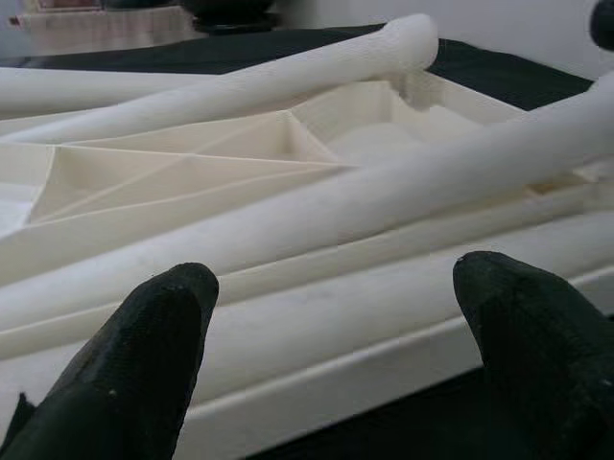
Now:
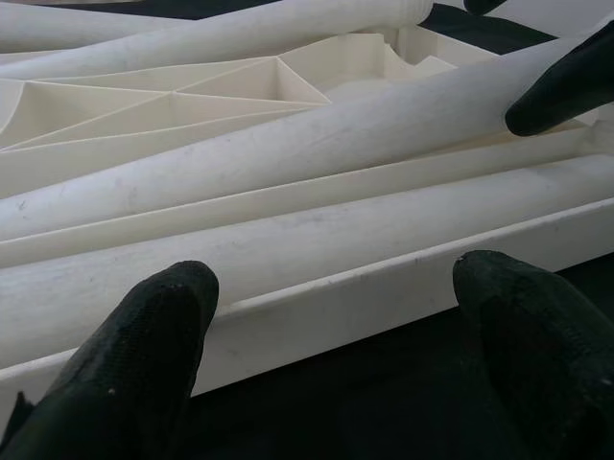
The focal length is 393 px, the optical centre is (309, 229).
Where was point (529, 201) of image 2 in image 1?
hidden
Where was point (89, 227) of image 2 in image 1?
hidden
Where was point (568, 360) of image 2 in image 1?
on the gripper
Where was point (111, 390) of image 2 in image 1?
on the gripper
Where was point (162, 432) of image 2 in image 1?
on the gripper
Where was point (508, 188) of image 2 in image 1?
hidden
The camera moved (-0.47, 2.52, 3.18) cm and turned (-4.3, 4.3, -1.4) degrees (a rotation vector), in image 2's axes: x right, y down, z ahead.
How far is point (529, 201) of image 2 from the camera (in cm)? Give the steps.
In image 1: hidden, so can't triangulate
Depth by eye: about 14.9 cm
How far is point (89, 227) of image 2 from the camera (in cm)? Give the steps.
In image 1: hidden, so can't triangulate
Depth by eye: about 12.6 cm
